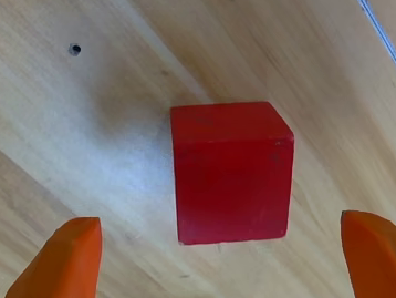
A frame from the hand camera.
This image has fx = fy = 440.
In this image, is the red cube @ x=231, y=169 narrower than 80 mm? yes
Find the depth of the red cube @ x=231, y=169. 5.7 in
